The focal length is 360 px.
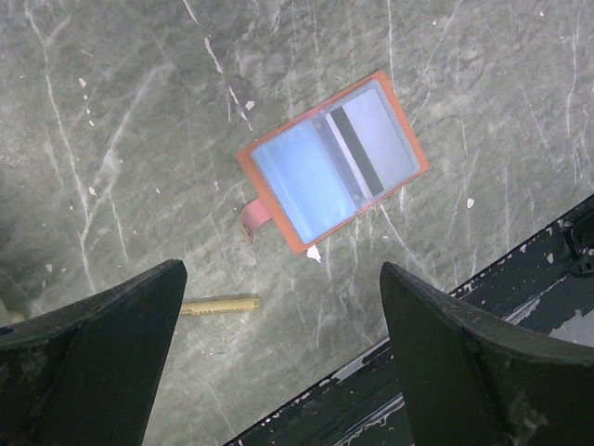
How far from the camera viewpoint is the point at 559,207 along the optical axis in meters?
0.410

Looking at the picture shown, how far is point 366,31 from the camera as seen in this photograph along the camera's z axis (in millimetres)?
333

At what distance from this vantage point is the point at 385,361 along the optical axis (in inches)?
14.34

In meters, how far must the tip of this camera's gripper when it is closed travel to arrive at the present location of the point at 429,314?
0.064

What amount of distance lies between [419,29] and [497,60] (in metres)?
0.097

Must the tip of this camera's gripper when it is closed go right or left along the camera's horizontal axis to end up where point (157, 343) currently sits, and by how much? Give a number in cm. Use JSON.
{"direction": "left", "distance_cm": 4.8}

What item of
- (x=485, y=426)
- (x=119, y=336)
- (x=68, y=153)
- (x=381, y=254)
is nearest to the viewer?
(x=485, y=426)

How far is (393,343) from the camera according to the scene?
0.130 meters

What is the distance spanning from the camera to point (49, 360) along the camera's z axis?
0.069 metres

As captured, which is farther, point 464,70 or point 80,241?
point 464,70

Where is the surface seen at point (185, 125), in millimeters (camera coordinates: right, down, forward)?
(-91, -82, 298)

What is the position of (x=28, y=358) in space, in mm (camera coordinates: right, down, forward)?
(-48, 24, 64)

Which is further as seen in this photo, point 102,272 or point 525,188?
point 525,188

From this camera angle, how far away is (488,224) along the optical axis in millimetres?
386

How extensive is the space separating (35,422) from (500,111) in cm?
43.7

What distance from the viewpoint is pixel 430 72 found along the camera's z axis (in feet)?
1.161

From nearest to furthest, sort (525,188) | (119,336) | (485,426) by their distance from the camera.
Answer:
(485,426), (119,336), (525,188)

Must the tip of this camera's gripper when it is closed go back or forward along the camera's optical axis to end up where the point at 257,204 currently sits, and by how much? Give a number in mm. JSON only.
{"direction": "forward", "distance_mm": 168}

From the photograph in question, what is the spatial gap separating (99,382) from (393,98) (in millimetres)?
327

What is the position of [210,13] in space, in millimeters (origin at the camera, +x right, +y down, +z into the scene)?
(-71, -174, 297)

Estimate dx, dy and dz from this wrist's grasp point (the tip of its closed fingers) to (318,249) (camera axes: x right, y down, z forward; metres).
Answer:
(0.020, 0.003, 0.188)

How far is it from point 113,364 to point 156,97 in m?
0.250

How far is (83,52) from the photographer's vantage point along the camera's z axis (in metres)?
0.275

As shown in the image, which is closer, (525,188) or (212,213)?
(212,213)

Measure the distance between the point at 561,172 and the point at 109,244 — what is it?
471 millimetres

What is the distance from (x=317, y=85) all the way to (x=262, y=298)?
19.7cm

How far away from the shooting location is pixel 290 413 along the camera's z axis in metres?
0.342
